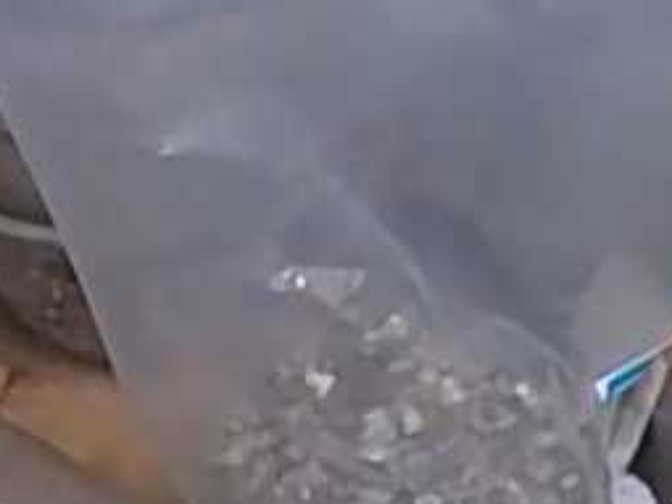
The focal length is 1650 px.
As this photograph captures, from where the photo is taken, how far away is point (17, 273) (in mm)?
451

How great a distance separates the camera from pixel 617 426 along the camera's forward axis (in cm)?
41.0

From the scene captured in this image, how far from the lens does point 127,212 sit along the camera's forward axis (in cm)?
38.6

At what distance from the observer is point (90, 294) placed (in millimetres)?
425

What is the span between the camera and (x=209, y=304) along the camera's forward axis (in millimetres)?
398

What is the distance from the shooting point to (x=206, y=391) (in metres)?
0.41

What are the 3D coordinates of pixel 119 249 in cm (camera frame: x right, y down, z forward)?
(-5.3, -0.1, 40.1)

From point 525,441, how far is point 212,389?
7.9 cm

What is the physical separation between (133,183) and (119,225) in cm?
2.1

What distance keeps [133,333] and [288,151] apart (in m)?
0.09

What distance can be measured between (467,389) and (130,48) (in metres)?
0.14

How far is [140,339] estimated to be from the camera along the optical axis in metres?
0.42

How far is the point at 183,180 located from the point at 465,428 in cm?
9.1

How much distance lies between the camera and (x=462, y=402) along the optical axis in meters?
0.40

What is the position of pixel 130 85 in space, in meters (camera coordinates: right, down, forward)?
(-0.042, -0.034, 0.335)

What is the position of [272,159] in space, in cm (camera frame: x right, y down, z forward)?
(-1.3, -1.9, 34.6)

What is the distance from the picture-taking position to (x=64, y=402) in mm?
453
